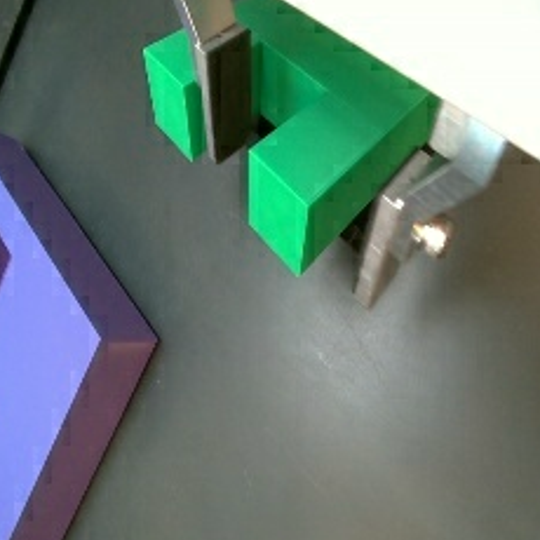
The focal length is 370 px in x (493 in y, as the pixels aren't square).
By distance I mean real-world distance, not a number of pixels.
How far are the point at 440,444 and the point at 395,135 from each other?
11.8 cm

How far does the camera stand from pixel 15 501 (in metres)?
0.234

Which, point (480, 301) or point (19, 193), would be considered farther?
point (19, 193)

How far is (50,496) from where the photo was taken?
0.809 ft

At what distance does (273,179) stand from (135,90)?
0.716 ft

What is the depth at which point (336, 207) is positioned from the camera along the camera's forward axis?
0.474 ft

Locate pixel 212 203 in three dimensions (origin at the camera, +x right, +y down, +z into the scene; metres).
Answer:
(-0.040, -0.035, 0.258)

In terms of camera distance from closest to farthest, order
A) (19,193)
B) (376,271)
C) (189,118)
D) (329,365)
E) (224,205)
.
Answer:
(376,271) < (189,118) < (329,365) < (224,205) < (19,193)

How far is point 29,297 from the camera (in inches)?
9.72

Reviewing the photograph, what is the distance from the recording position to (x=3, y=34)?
37.0cm

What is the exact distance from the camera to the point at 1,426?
0.810ft

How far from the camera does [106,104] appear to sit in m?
0.314

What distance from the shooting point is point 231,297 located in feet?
0.801

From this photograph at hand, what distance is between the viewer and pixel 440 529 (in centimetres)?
18.1

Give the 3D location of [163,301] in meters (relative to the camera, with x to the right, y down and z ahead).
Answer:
(-0.078, 0.017, 0.267)

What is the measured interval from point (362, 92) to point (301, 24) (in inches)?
1.89

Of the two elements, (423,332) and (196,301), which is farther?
(196,301)

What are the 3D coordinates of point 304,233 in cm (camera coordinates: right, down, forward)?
(1.2, -1.0, 13.4)

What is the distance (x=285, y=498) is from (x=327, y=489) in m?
0.027

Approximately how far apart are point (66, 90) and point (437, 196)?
1.148 feet

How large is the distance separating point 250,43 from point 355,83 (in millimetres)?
48

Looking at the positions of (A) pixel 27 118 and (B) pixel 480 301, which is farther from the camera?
(A) pixel 27 118

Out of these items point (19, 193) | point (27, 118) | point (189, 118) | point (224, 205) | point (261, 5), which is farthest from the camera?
point (27, 118)
